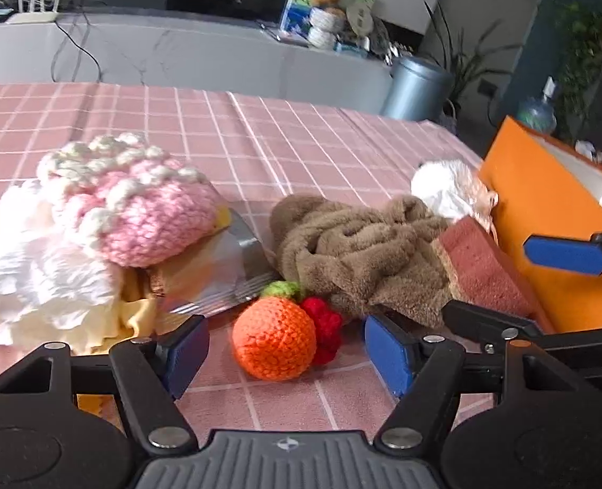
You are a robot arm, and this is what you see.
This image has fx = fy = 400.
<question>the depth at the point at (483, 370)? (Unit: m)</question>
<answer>About 0.087 m from the camera.</answer>
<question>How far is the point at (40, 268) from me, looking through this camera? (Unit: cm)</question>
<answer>It's 15.5 cm away.</answer>
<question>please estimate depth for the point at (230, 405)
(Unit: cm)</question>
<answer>About 17.6 cm.</answer>
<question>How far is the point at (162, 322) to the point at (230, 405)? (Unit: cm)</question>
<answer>5.3 cm or so.</answer>
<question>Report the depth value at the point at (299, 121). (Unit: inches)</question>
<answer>18.8 in or so.</answer>
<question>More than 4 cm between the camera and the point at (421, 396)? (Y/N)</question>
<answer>Y</answer>
